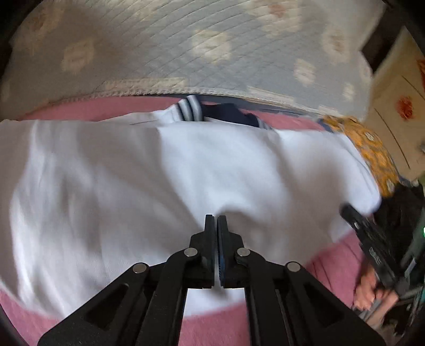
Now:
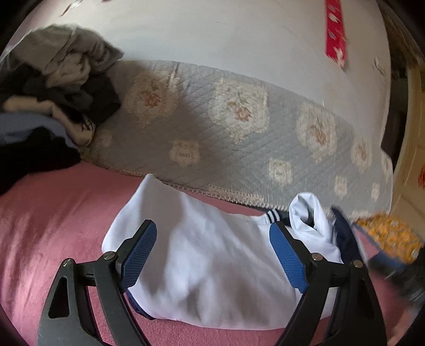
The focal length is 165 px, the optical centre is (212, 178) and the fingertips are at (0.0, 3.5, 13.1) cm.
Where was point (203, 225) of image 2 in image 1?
[41, 166]
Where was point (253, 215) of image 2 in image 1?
[158, 110]
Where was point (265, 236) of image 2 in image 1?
[167, 145]
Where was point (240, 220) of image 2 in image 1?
[124, 127]
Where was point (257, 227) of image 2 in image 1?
[157, 131]
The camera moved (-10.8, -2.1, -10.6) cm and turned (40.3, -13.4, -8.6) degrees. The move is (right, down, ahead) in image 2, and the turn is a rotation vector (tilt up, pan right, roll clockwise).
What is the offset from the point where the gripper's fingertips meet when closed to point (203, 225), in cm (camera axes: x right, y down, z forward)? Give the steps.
Match in image 1: (41, 166)
Lens distortion: too large to triangulate
Depth by eye ≈ 19.3 cm
Right of the camera ≈ -1.1 cm
Down from the camera ≈ 5.7 cm
Offset = (right, down, depth) - fingertips = (-1.1, 5.7, 19.3) - (0.0, 3.5, 13.1) = (-1.1, 2.2, 6.2) cm
Is that point where the fingertips would close? no
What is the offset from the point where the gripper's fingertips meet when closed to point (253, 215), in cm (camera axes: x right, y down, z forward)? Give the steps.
Match in image 1: (158, 110)
Lens distortion: too large to triangulate
Depth by eye ≈ 35.6 cm
Right of the camera ≈ 9.3 cm
Down from the camera ≈ 8.4 cm
Offset = (right, down, depth) - fingertips = (9.3, 8.4, 35.6) - (0.0, 3.5, 13.1) = (9.3, 4.9, 22.5) cm
Is that point where the fingertips would close? no
